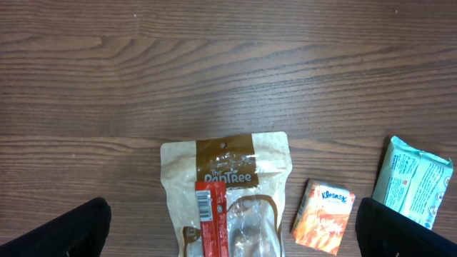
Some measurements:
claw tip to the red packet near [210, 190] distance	163 millimetres
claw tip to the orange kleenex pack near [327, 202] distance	208 millimetres
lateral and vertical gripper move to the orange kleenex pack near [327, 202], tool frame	112 millimetres right; 119 millimetres down
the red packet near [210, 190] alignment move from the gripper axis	20 millimetres left; 99 millimetres down
